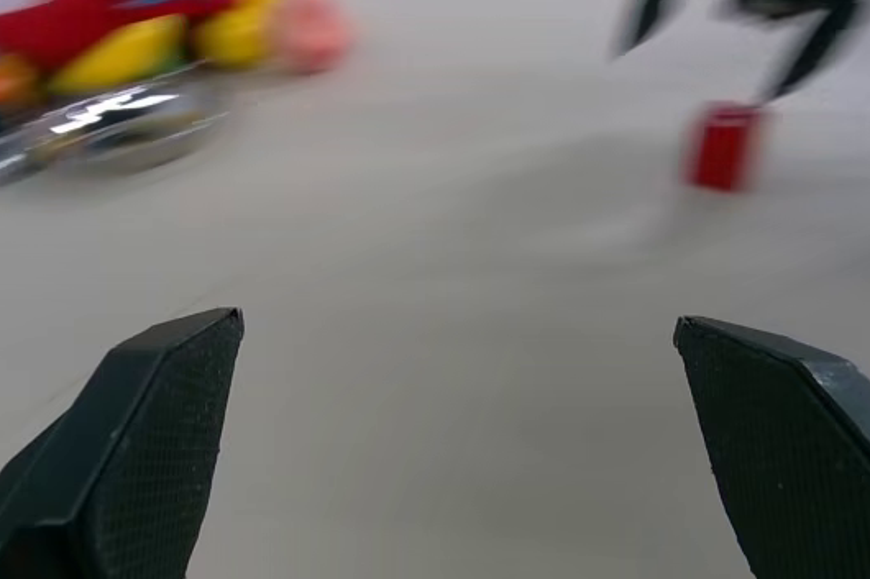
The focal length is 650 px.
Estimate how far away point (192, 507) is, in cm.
8.1
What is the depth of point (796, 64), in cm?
34.5
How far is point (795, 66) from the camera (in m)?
0.346
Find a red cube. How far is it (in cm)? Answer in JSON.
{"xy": [724, 148], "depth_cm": 34.9}
